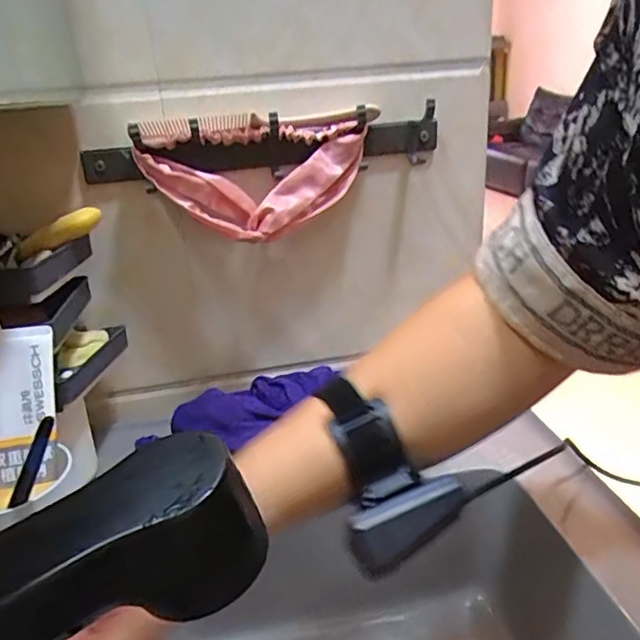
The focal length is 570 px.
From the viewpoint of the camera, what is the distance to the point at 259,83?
0.520m

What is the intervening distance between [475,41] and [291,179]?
22.3 cm

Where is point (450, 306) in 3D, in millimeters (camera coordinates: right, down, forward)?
(78, -8, 339)

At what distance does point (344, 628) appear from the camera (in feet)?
1.688

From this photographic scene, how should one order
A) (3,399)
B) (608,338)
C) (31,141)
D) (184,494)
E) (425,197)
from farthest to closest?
1. (425,197)
2. (31,141)
3. (3,399)
4. (608,338)
5. (184,494)

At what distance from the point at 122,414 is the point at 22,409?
0.689 feet

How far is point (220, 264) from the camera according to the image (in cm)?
58.7

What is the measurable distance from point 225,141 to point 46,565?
42.0 cm

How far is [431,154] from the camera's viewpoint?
575 millimetres

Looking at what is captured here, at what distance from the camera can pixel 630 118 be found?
230 mm

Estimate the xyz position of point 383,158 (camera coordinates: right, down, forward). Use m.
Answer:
(0.062, -0.158, 0.556)

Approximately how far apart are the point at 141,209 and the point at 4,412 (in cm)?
22.8

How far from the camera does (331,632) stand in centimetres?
51.2

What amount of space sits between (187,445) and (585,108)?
23.6 cm

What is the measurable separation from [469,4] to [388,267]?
0.860 feet

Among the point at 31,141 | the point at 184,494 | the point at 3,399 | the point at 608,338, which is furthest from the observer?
the point at 31,141

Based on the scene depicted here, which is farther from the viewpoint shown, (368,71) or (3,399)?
(368,71)

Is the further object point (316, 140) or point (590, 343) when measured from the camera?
point (316, 140)

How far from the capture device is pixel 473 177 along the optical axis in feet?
1.977

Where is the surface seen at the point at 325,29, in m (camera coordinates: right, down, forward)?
(0.005, -0.262, 0.512)

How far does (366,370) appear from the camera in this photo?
0.340m

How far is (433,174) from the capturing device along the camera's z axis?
58.6cm

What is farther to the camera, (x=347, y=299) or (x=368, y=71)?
(x=347, y=299)
